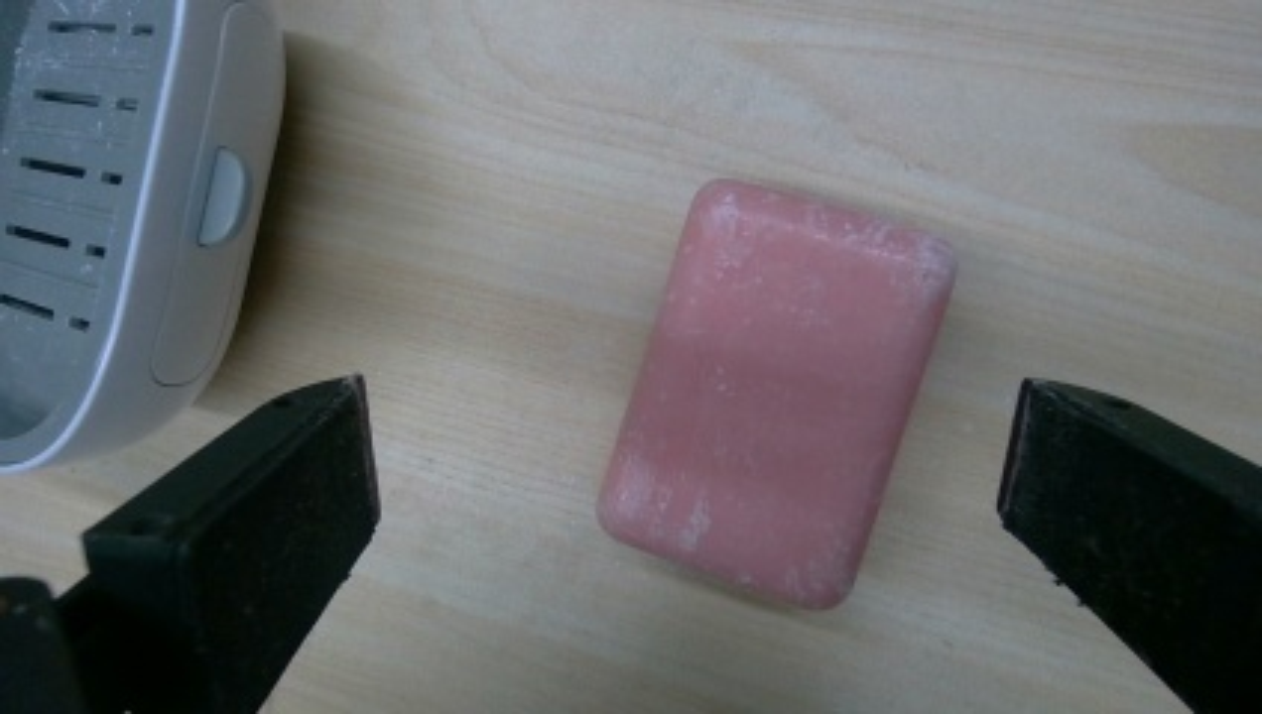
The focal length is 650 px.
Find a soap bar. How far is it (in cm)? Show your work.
Position in the image: (808, 290)
Endpoints: (713, 572), (836, 205)
Size in the image = sqrt((836 - 713)**2 + (572 - 205)**2) = 387 px
Real size ~ 7.4 cm
Depth = focal length * real size / size in the image = 650 * 7.4 / 387 = 12.4 cm
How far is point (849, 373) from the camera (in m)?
0.119
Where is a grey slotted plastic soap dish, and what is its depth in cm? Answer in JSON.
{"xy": [156, 182], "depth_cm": 12.6}
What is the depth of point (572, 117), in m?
0.161
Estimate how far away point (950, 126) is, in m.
0.146
